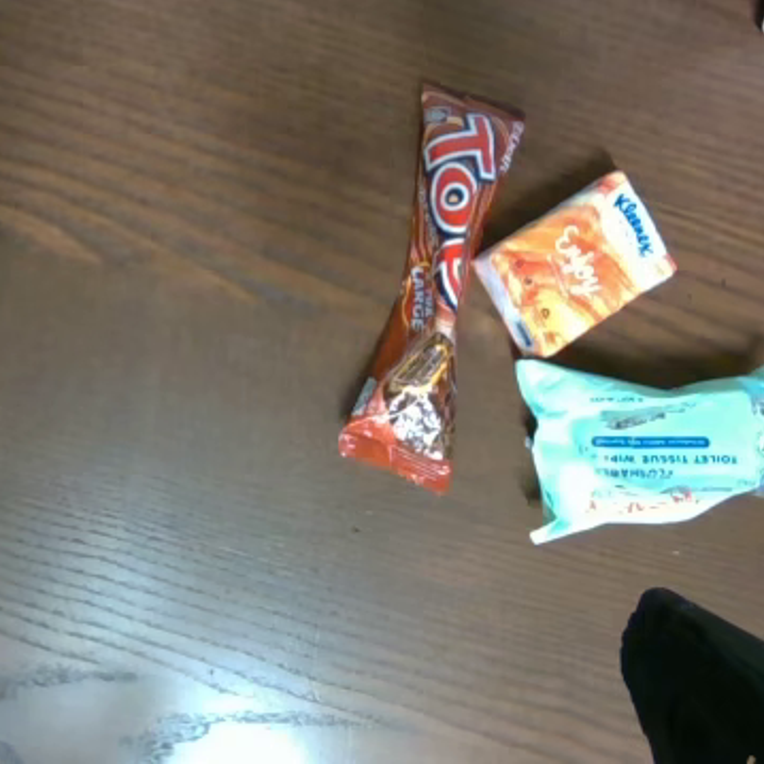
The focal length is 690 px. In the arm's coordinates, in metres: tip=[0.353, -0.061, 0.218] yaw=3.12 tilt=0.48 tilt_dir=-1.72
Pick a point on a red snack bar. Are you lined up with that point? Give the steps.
Red snack bar: pixel (399, 430)
Where the gripper would land: (256, 462)
Gap right in the picture ~ 0.062 m
Gap up in the picture ~ 0.016 m
Picture right, in the arm's axes = (cos(yaw), sin(yaw)) = (cos(3.12), sin(3.12)) = (-1.000, 0.022)
Picture up, in the arm's axes = (-sin(yaw), cos(yaw)) = (-0.022, -1.000)
Move = gap right * picture right + gap up * picture up = 0.062 * (-1.000, 0.022) + 0.016 * (-0.022, -1.000) = (-0.062, -0.015) m
Goal = tip + move = (0.353, -0.061) + (-0.062, -0.015) = (0.291, -0.076) m
Distance to move = sqrt((-0.062)**2 + (-0.015)**2) = 0.064 m
Lined up (within 0.02 m)? 0.064 >= 0.02, so no
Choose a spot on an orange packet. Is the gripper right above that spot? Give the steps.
Orange packet: pixel (565, 273)
Where the gripper would land: (256, 462)
Gap right in the picture ~ 0.131 m
Gap up in the picture ~ 0.086 m
Picture right, in the arm's axes = (cos(yaw), sin(yaw)) = (cos(3.12), sin(3.12)) = (-1.000, 0.022)
Picture up, in the arm's axes = (-sin(yaw), cos(yaw)) = (-0.022, -1.000)
Move = gap right * picture right + gap up * picture up = 0.131 * (-1.000, 0.022) + 0.086 * (-0.022, -1.000) = (-0.133, -0.083) m
Goal = tip + move = (0.353, -0.061) + (-0.133, -0.083) = (0.220, -0.144) m
Distance to move = sqrt((-0.133)**2 + (-0.083)**2) = 0.157 m
Lined up (within 0.02 m)? 0.157 >= 0.02, so no
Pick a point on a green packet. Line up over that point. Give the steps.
Green packet: pixel (650, 452)
Where the gripper would land: (256, 462)
Gap right in the picture ~ 0.164 m
Gap up in the picture ~ 0.010 m
Picture right, in the arm's axes = (cos(yaw), sin(yaw)) = (cos(3.12), sin(3.12)) = (-1.000, 0.022)
Picture up, in the arm's axes = (-sin(yaw), cos(yaw)) = (-0.022, -1.000)
Move = gap right * picture right + gap up * picture up = 0.164 * (-1.000, 0.022) + 0.010 * (-0.022, -1.000) = (-0.164, -0.006) m
Goal = tip + move = (0.353, -0.061) + (-0.164, -0.006) = (0.189, -0.067) m
Distance to move = sqrt((-0.164)**2 + (-0.006)**2) = 0.164 m
Already lined up (within 0.02 m)? 0.164 >= 0.02, so no
